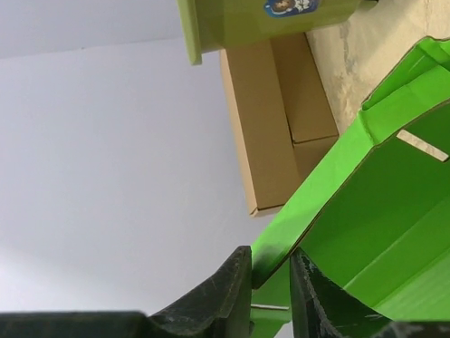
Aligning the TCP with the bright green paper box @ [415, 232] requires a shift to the right.
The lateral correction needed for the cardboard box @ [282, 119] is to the right.
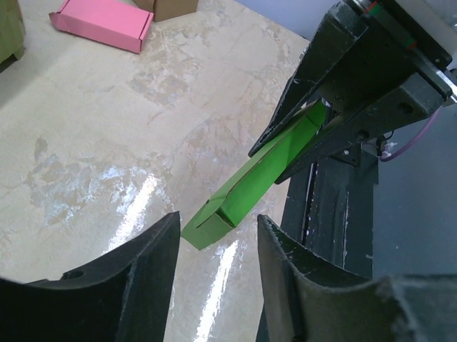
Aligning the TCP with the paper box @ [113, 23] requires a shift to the left.
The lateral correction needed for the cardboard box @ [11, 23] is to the left.
